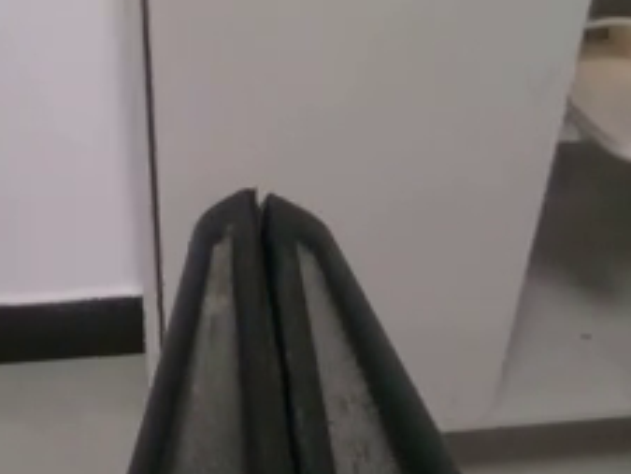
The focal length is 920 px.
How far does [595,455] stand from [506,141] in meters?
0.349

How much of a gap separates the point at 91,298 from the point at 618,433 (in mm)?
427

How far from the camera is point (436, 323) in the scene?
53.5 cm

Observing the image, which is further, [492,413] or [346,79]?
[492,413]

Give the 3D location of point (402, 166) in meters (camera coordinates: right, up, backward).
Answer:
(0.040, 0.034, -0.467)

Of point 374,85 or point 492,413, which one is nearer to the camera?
point 374,85

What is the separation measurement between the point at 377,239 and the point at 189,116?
0.126 m

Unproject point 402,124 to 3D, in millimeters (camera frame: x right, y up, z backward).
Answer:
(39, 54, -453)

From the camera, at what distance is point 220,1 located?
0.395 metres

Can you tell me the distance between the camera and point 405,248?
49.7 centimetres

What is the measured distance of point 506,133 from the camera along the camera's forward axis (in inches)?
18.56

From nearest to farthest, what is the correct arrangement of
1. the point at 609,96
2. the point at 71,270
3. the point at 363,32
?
1. the point at 363,32
2. the point at 609,96
3. the point at 71,270

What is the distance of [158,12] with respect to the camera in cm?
39.1

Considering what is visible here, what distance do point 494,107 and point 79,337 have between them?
1.418ft

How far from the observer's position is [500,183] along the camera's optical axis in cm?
48.7

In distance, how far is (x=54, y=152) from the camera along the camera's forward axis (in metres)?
0.664

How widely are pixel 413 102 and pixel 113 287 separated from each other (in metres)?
0.374

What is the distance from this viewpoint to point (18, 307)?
723 mm

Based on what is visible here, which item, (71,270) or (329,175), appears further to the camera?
(71,270)

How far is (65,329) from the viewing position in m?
0.743

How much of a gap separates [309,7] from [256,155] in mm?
75

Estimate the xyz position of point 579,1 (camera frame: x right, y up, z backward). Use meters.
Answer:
(0.117, 0.107, -0.441)

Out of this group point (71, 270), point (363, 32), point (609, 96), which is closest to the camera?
point (363, 32)
